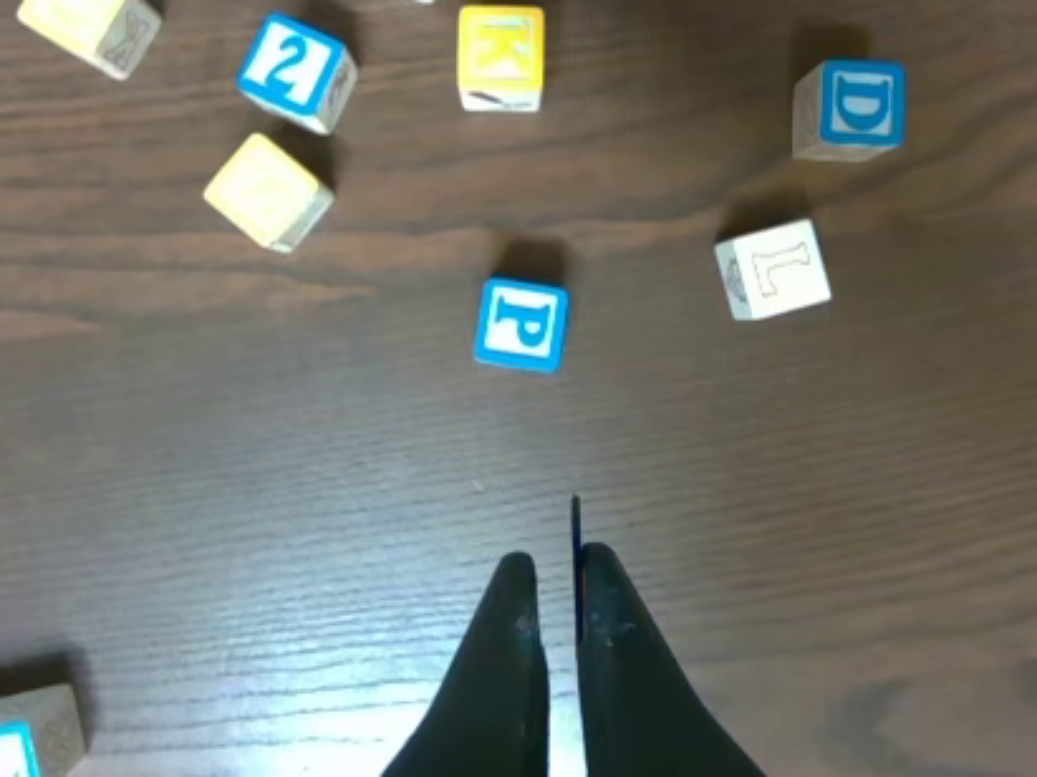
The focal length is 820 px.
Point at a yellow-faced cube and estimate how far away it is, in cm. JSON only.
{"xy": [503, 31], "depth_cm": 29.2}
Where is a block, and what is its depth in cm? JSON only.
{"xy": [82, 8], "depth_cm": 28.6}
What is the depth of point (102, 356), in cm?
31.5
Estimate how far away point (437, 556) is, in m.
0.320
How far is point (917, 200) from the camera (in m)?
0.330
